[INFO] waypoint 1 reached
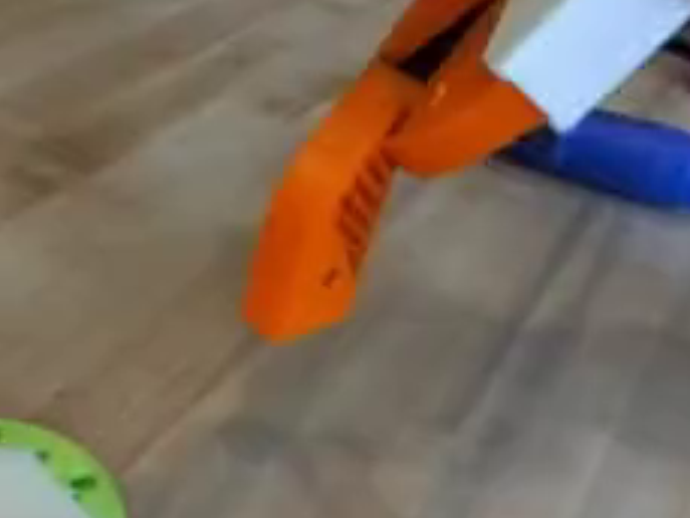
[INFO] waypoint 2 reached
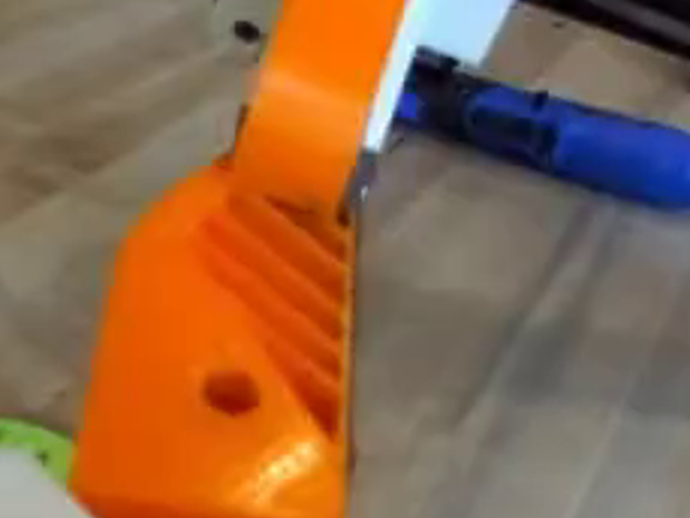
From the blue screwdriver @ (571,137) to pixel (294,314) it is 56 cm.
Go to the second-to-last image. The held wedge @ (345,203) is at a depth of 36 cm.
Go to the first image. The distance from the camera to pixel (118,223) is 55 cm.
